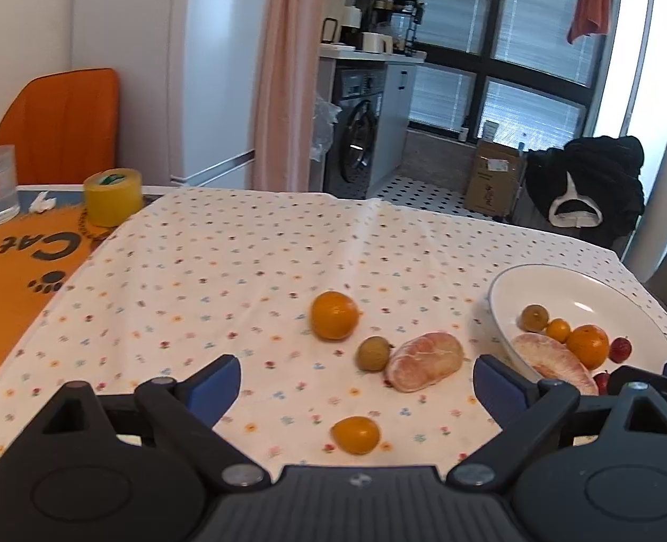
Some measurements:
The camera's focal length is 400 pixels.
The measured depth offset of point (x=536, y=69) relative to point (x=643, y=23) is 960 millimetres.
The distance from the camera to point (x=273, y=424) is 240 millimetres.
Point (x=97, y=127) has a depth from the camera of 815 millimetres.
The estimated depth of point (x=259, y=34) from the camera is 986 millimetres.
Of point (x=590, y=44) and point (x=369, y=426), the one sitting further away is point (x=590, y=44).
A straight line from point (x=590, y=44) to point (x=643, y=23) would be 753 millimetres long.
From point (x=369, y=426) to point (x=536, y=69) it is 2776 millimetres.
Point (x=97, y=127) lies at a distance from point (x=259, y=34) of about 525 millimetres.
